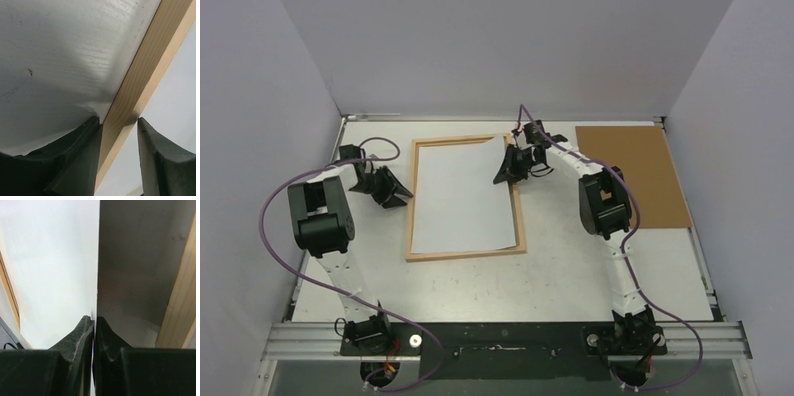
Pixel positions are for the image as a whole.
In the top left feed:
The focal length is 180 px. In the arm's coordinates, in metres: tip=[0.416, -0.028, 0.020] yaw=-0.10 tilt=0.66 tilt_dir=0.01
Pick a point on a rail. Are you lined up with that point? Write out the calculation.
Rail: pixel (156, 53)
Spot straight below the gripper: (117, 120)
Offset right in the image ~ 0.031 m
Offset up in the image ~ 0.056 m
Image right, in the arm's axes = (cos(yaw), sin(yaw)) = (cos(-0.10), sin(-0.10)) = (0.995, -0.100)
Image up, in the arm's axes = (-sin(yaw), cos(yaw)) = (0.100, 0.995)
Move = offset right * image right + offset up * image up = 0.031 * (0.995, -0.100) + 0.056 * (0.100, 0.995) = (0.036, 0.053) m
Goal = tip + move = (0.416, -0.028) + (0.036, 0.053) = (0.452, 0.025) m
Length of the move = sqrt(0.036**2 + 0.053**2) = 0.064 m
Lined up (within 0.02 m)? 0.064 >= 0.02, so no
